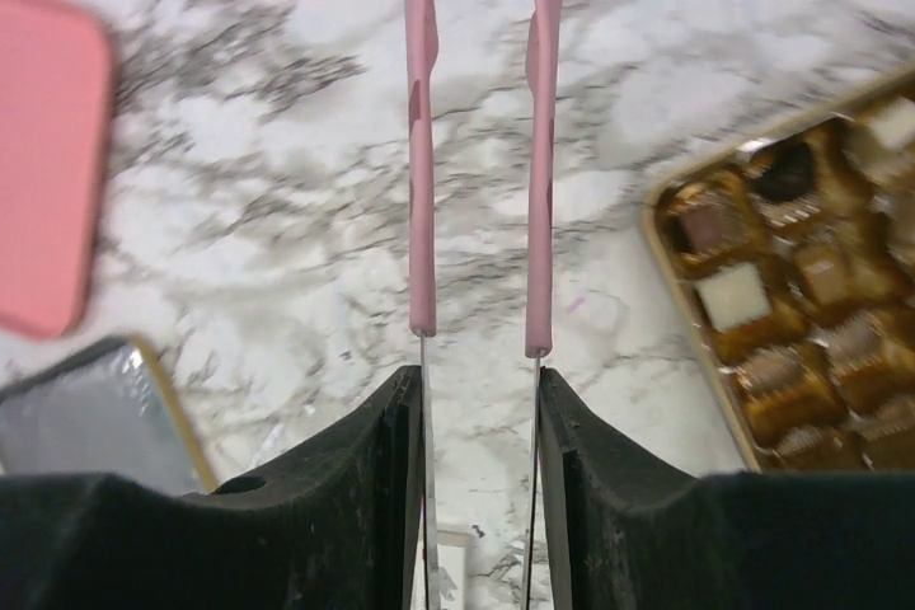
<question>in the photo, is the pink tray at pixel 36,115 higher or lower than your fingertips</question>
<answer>higher</answer>
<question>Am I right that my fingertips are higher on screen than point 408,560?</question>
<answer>yes</answer>
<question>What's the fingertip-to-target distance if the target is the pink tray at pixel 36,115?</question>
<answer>39.2 centimeters</answer>
